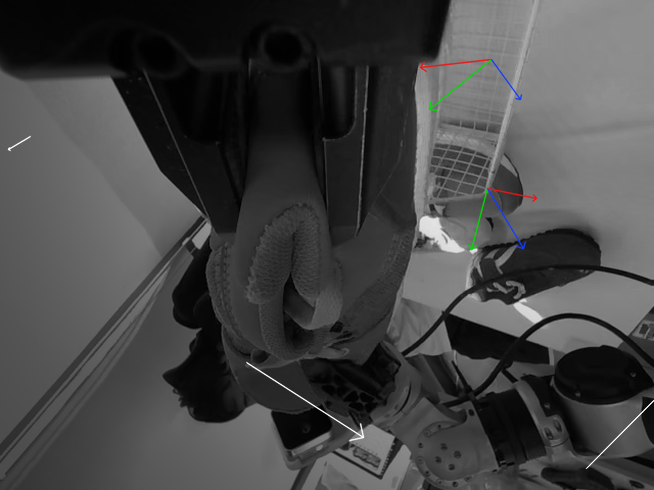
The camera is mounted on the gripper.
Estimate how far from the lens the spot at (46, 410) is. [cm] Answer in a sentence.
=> In this image, the depth of the spot at (46, 410) is roughly 90.6 cm.
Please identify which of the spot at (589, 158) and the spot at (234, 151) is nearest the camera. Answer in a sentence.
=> Weighing the spot at (589, 158) against the spot at (234, 151) for camera distance, the nearer is the spot at (234, 151).
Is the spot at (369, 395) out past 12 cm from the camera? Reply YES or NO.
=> YES
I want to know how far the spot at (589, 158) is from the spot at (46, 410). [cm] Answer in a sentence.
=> The Euclidean distance from the spot at (589, 158) to the spot at (46, 410) measures 114.0 cm.
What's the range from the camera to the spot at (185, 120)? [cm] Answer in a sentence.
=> The spot at (185, 120) appears at a camera distance of 6.0 cm.
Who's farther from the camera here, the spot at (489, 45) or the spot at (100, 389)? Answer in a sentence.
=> As for the spot at (489, 45) and the spot at (100, 389), the farther away is the spot at (100, 389).
